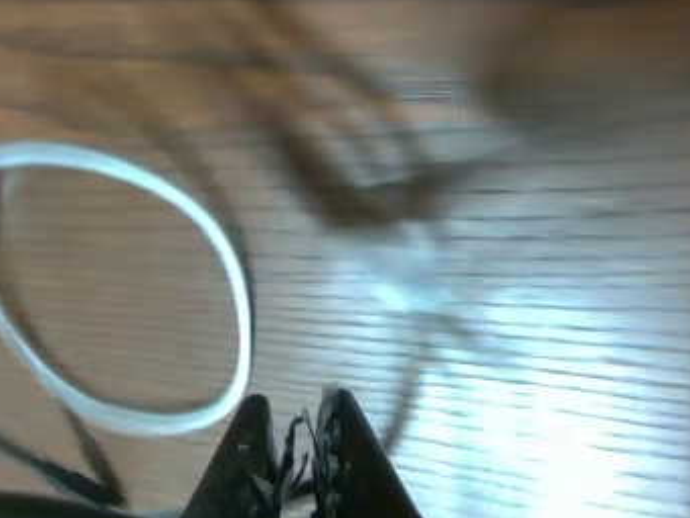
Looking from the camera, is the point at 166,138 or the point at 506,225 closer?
the point at 506,225

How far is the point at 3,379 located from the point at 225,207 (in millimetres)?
128

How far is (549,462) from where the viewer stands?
0.163m

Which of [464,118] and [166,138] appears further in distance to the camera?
[166,138]

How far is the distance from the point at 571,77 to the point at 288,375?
0.339ft

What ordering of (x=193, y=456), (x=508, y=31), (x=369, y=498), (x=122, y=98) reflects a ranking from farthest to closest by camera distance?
1. (x=193, y=456)
2. (x=122, y=98)
3. (x=508, y=31)
4. (x=369, y=498)

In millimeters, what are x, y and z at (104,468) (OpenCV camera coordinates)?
(-85, 74, 229)

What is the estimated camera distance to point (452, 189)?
143mm

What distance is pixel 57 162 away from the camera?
17.9cm

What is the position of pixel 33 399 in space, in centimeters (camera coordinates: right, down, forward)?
(-11.2, 5.1, 22.8)

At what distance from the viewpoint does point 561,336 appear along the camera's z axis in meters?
0.148

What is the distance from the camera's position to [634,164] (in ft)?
0.421

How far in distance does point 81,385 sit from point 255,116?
0.391 ft

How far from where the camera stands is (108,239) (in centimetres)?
18.4

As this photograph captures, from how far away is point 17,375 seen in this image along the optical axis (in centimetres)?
22.6

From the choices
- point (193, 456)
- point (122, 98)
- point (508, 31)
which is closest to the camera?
point (508, 31)

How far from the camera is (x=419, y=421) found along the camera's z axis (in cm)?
17.1

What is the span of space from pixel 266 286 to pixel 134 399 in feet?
0.233

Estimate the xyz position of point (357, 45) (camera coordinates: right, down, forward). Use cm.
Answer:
(0.2, -4.5, 13.6)

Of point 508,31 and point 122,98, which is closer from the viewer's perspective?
point 508,31

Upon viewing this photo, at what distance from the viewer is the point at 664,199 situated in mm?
129

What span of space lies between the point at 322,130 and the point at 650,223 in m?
0.069

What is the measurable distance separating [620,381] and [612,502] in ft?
0.109
